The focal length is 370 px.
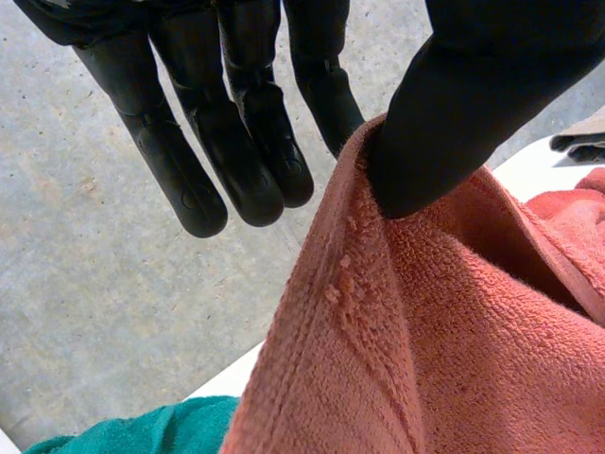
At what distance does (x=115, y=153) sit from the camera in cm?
64.4

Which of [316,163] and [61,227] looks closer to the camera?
[61,227]

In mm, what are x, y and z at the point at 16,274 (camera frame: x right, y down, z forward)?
(-471, 73, 603)

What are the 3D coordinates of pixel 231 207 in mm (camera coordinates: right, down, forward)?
(-136, -43, 701)

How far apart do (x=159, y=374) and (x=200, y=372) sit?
2.88 inches

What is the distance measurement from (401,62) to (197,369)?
755 mm

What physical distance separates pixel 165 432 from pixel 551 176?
27.18 inches

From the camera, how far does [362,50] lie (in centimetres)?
77.7

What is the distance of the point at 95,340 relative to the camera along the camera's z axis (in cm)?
63.8

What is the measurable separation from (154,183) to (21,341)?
13.35 inches

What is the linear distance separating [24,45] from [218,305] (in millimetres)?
544

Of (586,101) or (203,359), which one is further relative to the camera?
(586,101)

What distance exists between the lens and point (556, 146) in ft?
2.063

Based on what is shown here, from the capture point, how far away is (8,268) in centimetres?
60.0

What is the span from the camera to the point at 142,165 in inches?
25.84

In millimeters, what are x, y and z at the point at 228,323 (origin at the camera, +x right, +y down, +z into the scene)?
(-143, 176, 703)

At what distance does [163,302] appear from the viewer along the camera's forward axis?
2.195ft

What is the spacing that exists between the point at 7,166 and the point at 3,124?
0.069 meters

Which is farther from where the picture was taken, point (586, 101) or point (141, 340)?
point (586, 101)

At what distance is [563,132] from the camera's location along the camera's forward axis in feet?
1.992

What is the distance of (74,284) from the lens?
2.059ft
